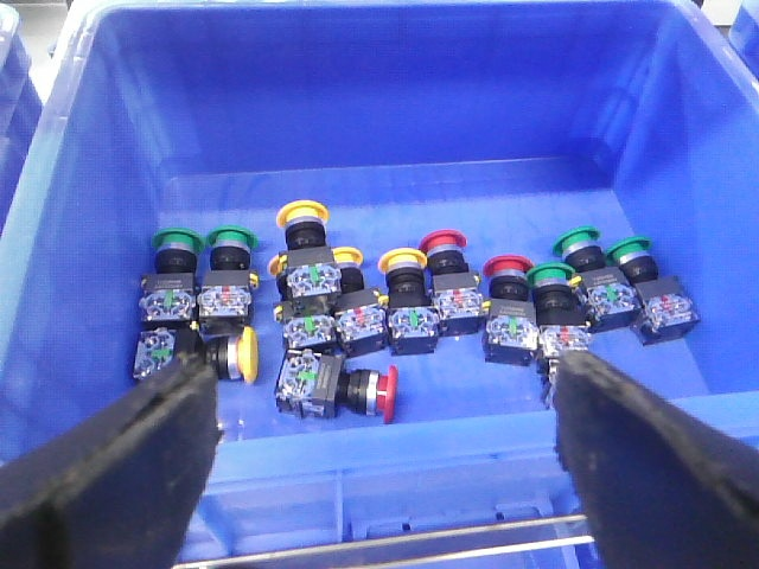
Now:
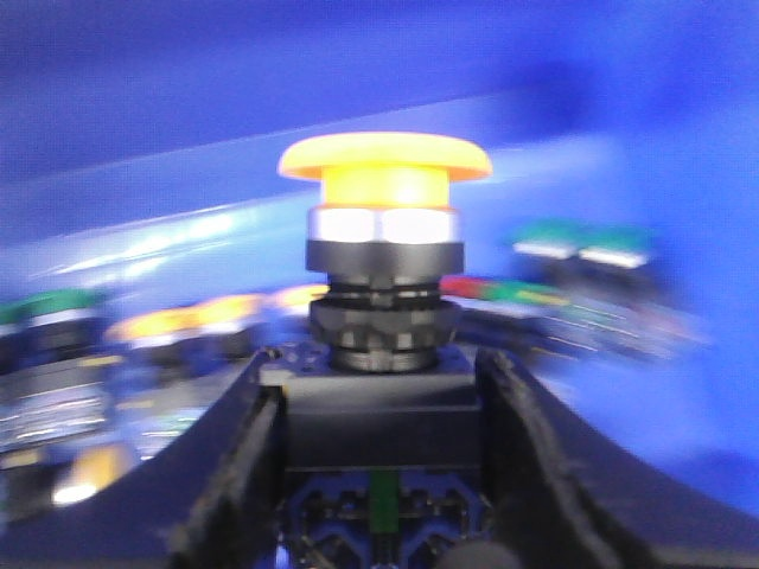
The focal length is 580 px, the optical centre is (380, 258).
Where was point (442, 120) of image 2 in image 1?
[510, 173]
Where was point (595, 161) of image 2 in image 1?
[625, 208]
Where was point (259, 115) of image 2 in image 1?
[381, 148]
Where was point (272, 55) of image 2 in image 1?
[402, 99]
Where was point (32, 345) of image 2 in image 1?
[212, 258]
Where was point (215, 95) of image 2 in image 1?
[358, 125]
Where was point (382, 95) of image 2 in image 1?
[468, 148]
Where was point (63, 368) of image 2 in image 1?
[231, 274]
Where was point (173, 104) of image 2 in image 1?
[329, 128]
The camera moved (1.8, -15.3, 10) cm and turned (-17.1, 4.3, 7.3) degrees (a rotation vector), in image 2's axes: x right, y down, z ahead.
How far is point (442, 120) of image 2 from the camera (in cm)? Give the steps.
Match in image 1: (510, 173)
Lens distortion: small
Corrected for the turn = (510, 173) rotated by (17.1, -4.3, -7.3) degrees = (451, -30)
Disparity in y = -30 - 120 = -150 px
Pixels from centre = -30 - 258 = -288 px
Depth = (focal length · move down - pixels from centre · move ahead) / disparity = (580 · (-15.3) - (-288) · 10) / (-150) = (-8874 - (-2880)) / (-150) = -5994 / (-150) = 40.0 cm
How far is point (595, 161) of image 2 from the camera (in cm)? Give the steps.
Match in image 1: (625, 208)
Lens distortion: small
Corrected for the turn = (625, 208) rotated by (17.1, -4.3, -7.3) degrees = (573, -3)
Disparity in y = -3 - 161 = -164 px
Pixels from centre = -3 - 258 = -261 px
Depth = (focal length · move down - pixels from centre · move ahead) / disparity = (580 · (-15.3) - (-261) · 10) / (-164) = (-8874 - (-2610)) / (-164) = -6264 / (-164) = 38.2 cm
